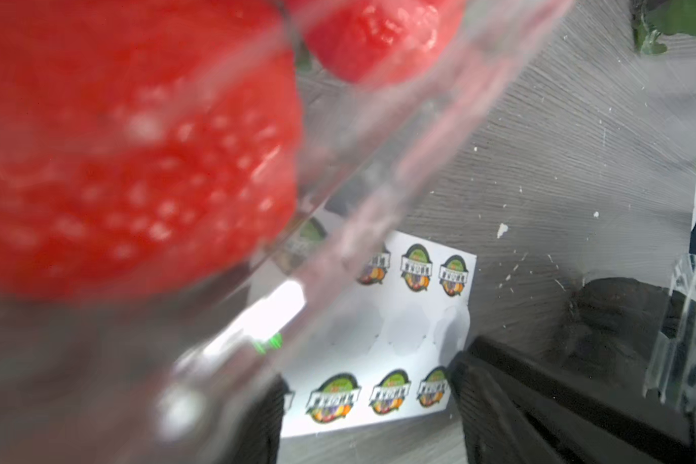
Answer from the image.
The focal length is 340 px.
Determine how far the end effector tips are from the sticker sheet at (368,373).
1.7 inches

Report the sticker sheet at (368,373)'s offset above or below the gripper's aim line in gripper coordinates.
down 1.3 inches

